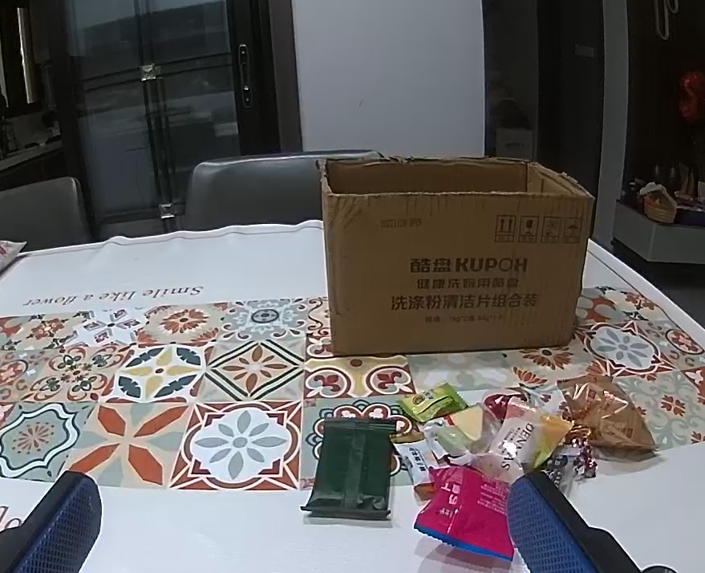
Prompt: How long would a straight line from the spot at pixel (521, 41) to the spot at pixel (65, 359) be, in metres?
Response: roughly 3.830 metres

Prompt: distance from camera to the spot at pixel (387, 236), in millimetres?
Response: Around 387 millimetres.

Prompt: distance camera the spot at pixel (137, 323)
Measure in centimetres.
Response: That's 50.8 centimetres.

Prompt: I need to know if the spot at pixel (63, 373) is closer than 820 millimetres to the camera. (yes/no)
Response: yes

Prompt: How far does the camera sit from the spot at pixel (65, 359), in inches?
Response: Somewhere near 17.4 inches.

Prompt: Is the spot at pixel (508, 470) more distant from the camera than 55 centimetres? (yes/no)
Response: no

